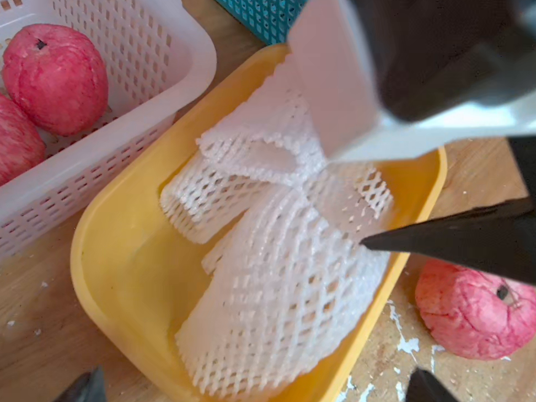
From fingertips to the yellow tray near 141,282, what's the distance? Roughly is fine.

Roughly 18 centimeters.

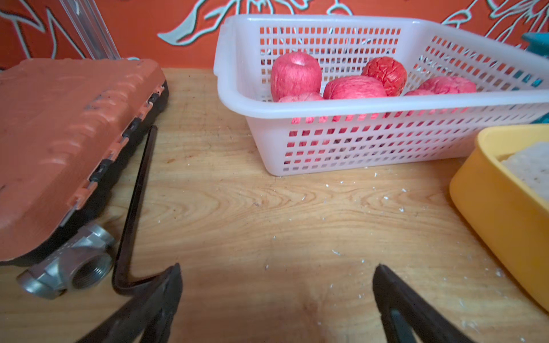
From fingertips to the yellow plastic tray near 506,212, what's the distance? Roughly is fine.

Roughly 19 centimeters.

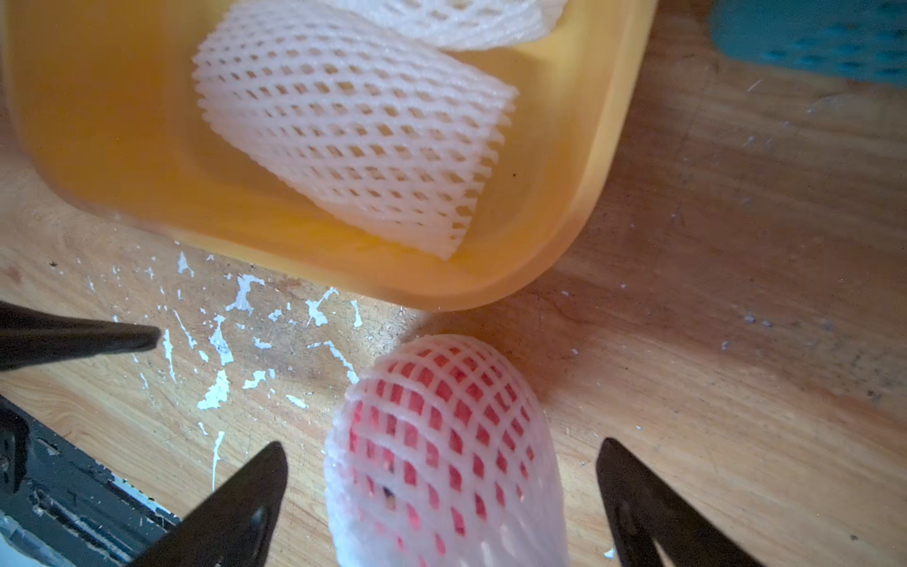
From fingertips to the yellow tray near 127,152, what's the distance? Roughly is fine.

Roughly 21 centimeters.

